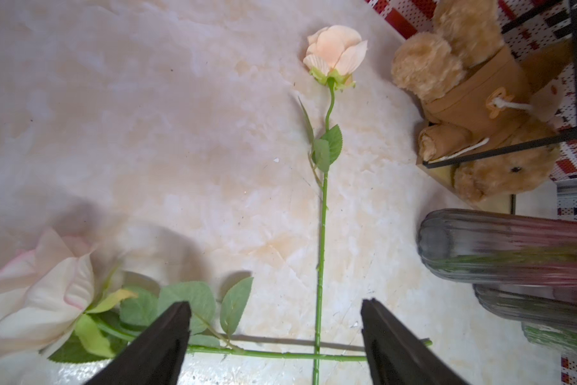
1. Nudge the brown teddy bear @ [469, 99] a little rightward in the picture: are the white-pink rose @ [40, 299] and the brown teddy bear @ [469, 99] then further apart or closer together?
further apart
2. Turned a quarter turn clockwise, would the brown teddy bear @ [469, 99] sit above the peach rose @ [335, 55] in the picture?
no
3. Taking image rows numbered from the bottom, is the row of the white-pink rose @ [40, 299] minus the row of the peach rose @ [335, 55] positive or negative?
negative
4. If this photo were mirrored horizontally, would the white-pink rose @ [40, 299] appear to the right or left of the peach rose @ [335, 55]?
right
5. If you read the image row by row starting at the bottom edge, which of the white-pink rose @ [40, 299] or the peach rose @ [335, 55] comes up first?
the white-pink rose
